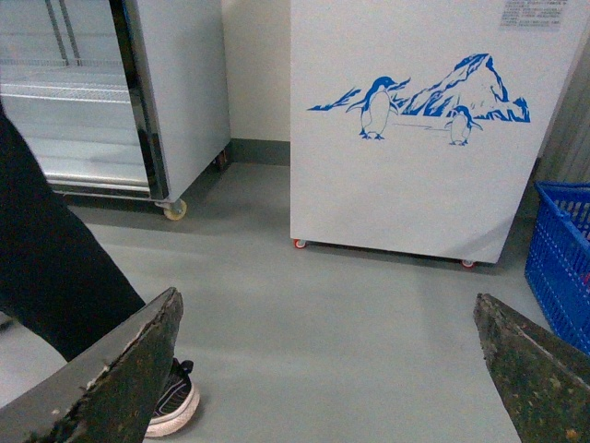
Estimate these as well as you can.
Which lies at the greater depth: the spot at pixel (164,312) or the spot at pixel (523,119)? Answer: The spot at pixel (523,119)
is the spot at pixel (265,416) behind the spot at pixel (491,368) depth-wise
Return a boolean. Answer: True
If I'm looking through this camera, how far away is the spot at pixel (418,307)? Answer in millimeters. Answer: 859 millimeters
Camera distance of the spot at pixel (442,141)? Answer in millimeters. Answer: 766 millimeters
